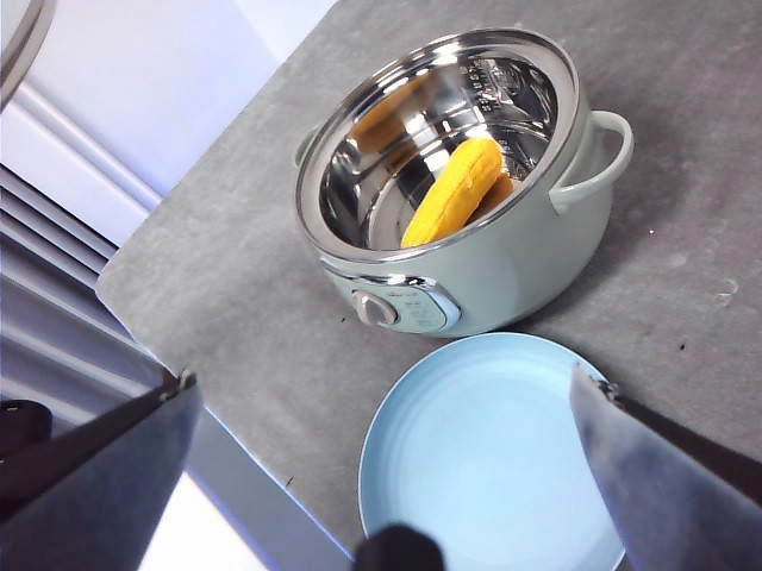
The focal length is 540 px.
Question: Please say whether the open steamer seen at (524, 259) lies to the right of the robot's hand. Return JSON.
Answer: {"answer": true}

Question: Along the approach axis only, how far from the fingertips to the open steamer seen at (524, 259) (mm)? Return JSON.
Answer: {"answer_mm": 240}

